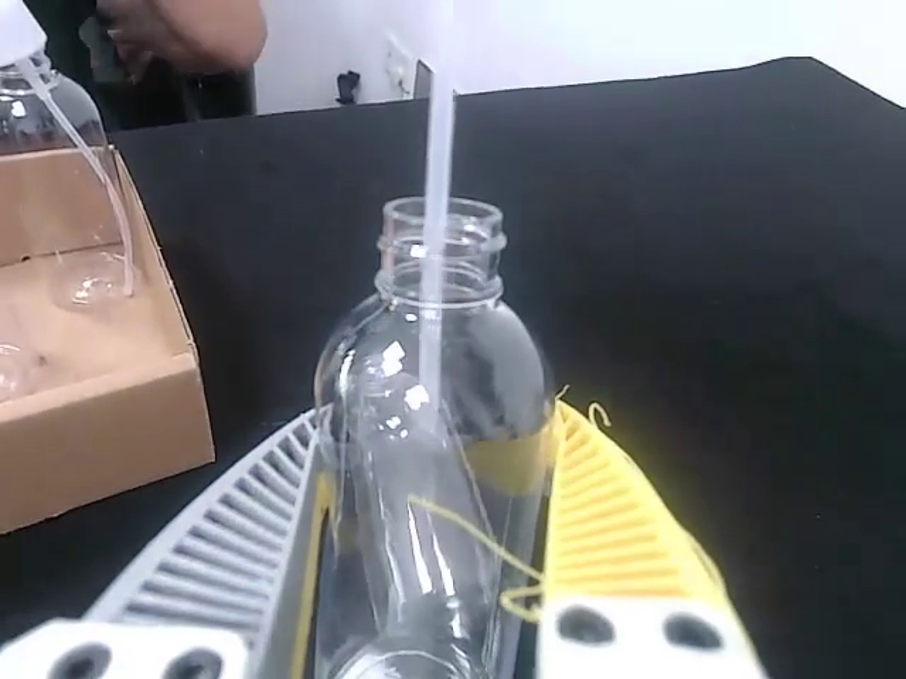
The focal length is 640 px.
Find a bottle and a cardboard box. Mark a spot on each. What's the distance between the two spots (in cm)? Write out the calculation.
Bottle: pixel (385, 460), depth ≈ 10.7 cm
Cardboard box: pixel (133, 425), depth ≈ 23.0 cm
Difference across the image ≈ 10.0 cm
Depth difference = 23.0 - 10.7 = 12.3 cm
Distance = sqrt(difference across the image^2 + depth difference^2) = sqrt(10.0^2 + 12.3^2) = 15.9 cm
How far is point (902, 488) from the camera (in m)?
0.273
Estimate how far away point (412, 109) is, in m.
0.540
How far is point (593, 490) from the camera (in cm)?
10.5
